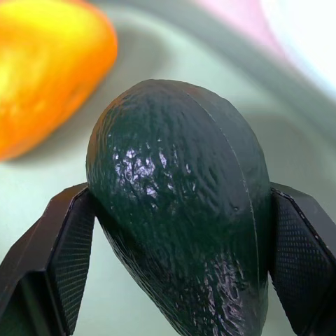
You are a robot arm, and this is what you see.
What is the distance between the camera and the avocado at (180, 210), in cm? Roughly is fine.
7

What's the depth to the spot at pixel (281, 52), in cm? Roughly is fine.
13

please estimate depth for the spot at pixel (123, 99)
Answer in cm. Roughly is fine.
8

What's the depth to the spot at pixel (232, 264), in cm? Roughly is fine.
7

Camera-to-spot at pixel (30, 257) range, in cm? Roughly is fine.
6

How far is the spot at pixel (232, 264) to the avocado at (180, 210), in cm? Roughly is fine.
2

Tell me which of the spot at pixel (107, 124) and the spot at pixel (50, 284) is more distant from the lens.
spot at pixel (107, 124)

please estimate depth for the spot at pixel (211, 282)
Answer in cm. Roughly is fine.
7

